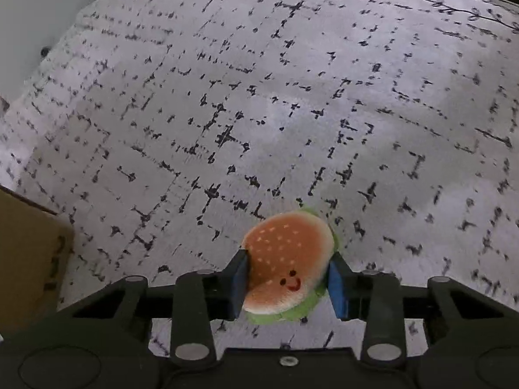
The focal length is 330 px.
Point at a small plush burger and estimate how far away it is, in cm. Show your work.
Pixel: (290, 249)
Endpoints: (287, 212), (290, 319)
Apparent size = sqrt((290 - 287)**2 + (319 - 212)**2) = 107 px
True size ~ 4.5 cm
Distance from the camera = focal length * true size / apparent size = 330 * 4.5 / 107 = 13.9 cm
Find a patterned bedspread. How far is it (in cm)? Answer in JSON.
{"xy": [239, 83], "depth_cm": 25.2}
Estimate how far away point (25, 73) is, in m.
0.924
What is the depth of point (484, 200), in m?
0.175
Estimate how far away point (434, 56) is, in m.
0.227
